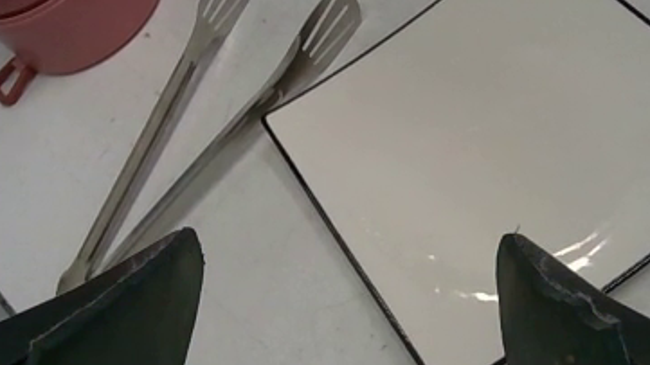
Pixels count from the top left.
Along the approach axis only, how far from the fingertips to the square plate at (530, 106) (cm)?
20.0 cm
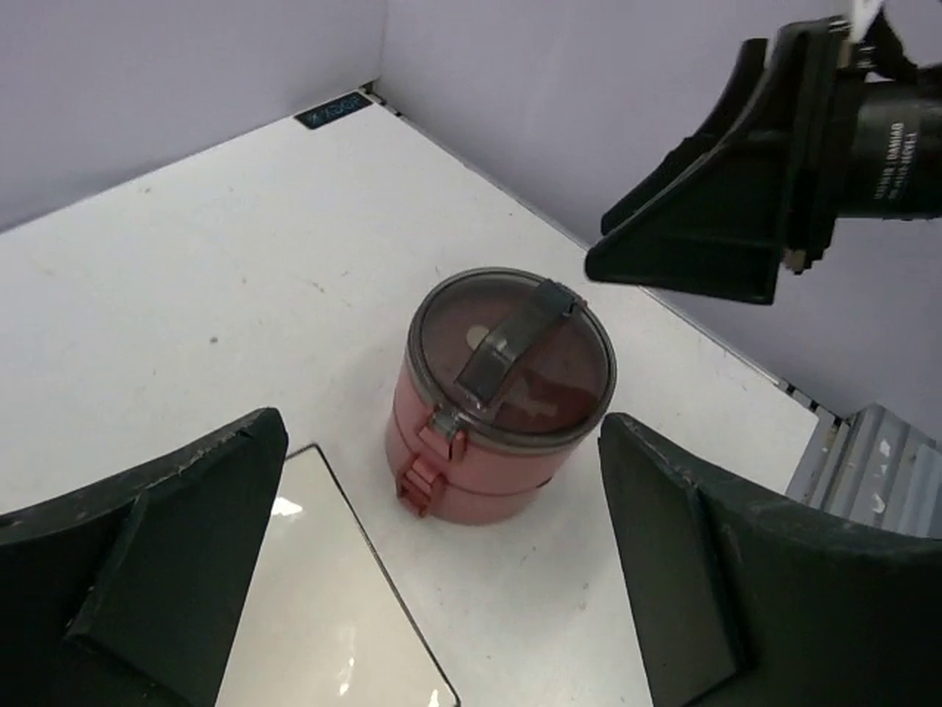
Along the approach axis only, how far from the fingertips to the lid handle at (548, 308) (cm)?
18.1 cm
